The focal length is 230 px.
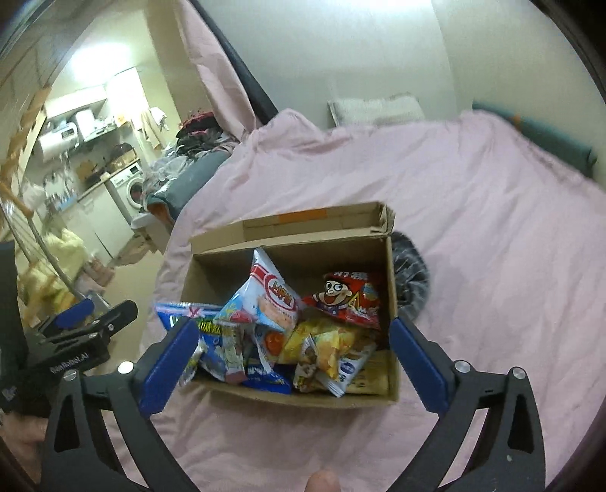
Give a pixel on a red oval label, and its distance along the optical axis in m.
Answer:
(274,297), 0.277 m

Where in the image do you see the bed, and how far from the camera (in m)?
(492,227), 0.351 m

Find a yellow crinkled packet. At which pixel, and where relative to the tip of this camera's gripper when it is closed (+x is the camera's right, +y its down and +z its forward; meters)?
(330, 344), offset (0.039, 0.066, 0.113)

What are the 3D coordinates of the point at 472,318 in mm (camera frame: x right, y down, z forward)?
(259, 97, 255)

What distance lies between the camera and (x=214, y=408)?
0.883 feet

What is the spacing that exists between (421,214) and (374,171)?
0.290 meters

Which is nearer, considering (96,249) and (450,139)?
(450,139)

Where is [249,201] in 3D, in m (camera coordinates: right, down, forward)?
(-0.130, -0.150, 0.675)

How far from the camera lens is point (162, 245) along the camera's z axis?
967 mm

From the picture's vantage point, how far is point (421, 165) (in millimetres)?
624

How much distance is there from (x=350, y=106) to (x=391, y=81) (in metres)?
0.383

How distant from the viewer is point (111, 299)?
4.887 ft

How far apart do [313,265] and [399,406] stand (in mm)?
224

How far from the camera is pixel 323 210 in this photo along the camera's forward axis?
17.74 inches

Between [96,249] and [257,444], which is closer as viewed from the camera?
[257,444]

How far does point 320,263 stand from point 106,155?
3.319m

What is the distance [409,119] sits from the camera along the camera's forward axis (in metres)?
1.149

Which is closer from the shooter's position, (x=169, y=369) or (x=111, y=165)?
(x=169, y=369)

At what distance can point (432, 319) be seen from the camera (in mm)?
286

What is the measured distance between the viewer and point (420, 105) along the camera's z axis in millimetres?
1213
